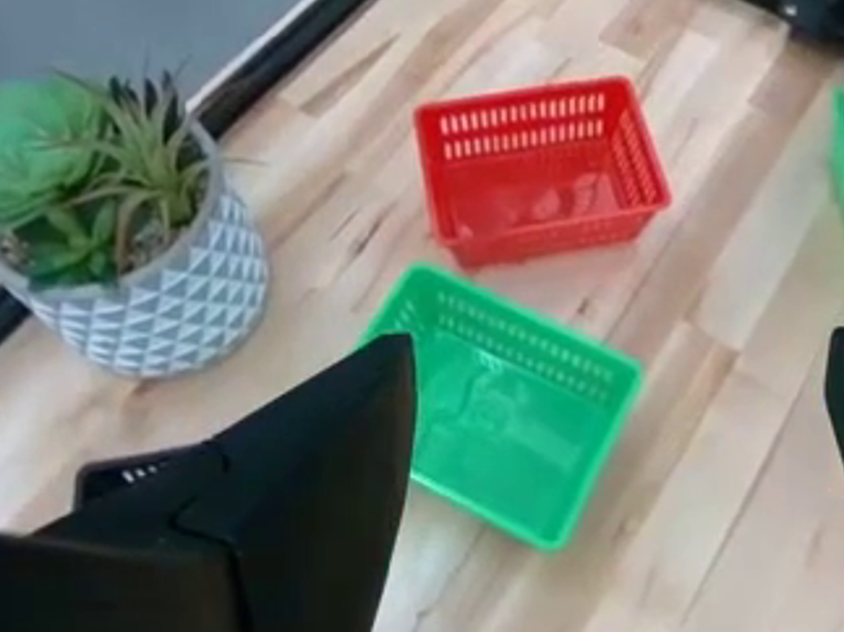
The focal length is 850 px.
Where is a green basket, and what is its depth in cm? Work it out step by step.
Location: (526, 387)
Edge pixels: (440, 491), (528, 310)
Span in the image = √((528 - 440)² + (491 - 310)²) = 201 px
Real span ≈ 12.0 cm
Distance from the camera = focal length × real span / span in the image = 850 × 12.0 / 201 = 50.7 cm
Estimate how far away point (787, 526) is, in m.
0.497
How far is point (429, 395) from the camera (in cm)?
52.8
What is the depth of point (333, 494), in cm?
7.7
